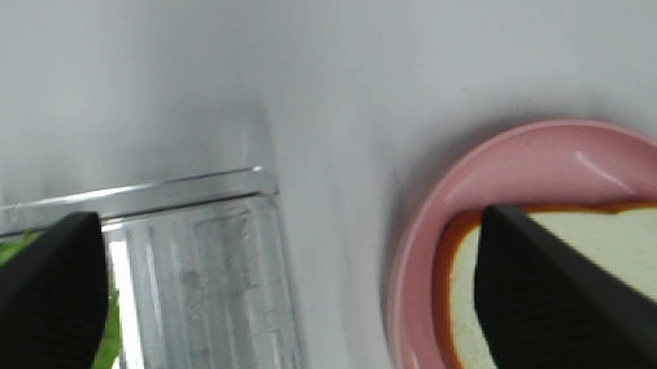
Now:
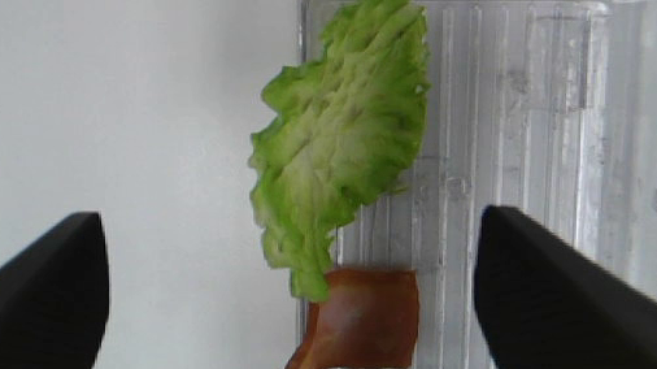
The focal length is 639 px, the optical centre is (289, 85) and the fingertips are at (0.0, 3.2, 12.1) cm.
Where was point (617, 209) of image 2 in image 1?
[293, 366]
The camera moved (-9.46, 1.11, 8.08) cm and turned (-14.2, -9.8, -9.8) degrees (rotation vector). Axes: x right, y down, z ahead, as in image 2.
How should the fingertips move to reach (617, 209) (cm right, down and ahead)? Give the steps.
Match in image 1: (293, 366)
Lens distortion: small
Without the rotation = (293, 366) rotated by (14.2, 9.8, 9.8) degrees = (367, 200)
Disparity in x = 367 - 617 = -250 px
Pixels from centre = 367 - 289 = 78 px
Depth = (focal length · move right - pixels from centre · move ahead) / disparity = (639 · (-9.46) - 78 · 8.08) / (-250) = (-6044.94 - 630.24) / (-250) = -6675.18 / (-250) = 26.7 cm
Right of the camera ≈ 13.5 cm
Down from the camera ≈ 5.1 cm
From the fingertips = (right, down, depth) - fingertips = (13.5, 5.1, 26.7) - (0.0, 3.2, 12.1) = (13.5, 1.9, 14.6) cm
Between the fingers? no
